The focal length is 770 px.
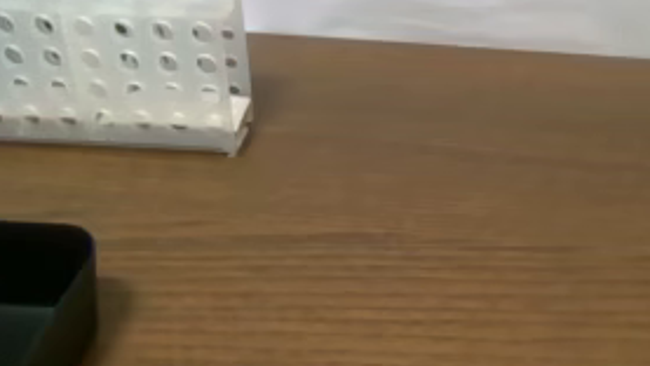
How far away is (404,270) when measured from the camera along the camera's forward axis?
1.279ft

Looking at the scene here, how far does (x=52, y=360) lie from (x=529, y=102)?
1.172 ft

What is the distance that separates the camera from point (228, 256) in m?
0.407

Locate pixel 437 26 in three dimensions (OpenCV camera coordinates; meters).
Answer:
(0.092, -0.127, 0.620)

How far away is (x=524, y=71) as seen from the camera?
0.578m

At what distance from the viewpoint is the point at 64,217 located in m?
0.443

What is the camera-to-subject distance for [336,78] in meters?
0.578

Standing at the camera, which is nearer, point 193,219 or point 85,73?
point 193,219

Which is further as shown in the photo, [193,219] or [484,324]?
[193,219]

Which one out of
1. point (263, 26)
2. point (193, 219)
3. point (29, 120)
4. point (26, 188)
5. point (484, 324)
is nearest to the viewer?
point (484, 324)

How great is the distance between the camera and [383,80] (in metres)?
0.573

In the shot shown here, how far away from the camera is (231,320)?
0.366 meters

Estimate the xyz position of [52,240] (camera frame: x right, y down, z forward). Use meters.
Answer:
(-0.117, 0.025, 0.360)

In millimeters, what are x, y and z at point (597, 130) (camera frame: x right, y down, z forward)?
(185, -36, 502)

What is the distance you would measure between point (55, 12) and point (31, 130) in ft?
0.268

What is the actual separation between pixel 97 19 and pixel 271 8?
20.6 cm

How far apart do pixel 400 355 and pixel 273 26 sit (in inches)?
14.90

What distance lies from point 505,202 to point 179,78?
0.668 ft

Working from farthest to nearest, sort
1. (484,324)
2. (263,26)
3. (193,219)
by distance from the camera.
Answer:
(263,26)
(193,219)
(484,324)

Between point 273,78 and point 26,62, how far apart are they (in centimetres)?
16.6

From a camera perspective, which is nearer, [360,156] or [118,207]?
[118,207]

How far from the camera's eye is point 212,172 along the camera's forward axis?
0.476 m

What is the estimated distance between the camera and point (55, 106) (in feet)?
1.636
